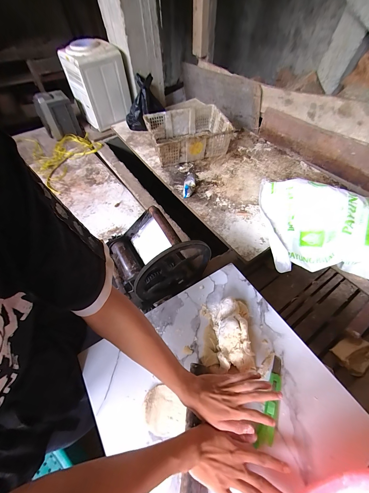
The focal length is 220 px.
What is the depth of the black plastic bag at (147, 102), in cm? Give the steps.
Edge pixels: (150, 73), (137, 131)
Real size ≈ 36.6 cm
Apparent size = √((150 − 137)² + (131 − 73)²) = 59 px
Depth = focal length × real size ÷ apparent size = 220 × 36.6 ÷ 59 = 136.5 cm
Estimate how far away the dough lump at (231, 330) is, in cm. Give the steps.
Edge pixels: (226, 297), (226, 371)
Real size ≈ 18.1 cm
Apparent size = 371 − 297 = 74 px
Depth = focal length × real size ÷ apparent size = 220 × 18.1 ÷ 74 = 53.8 cm
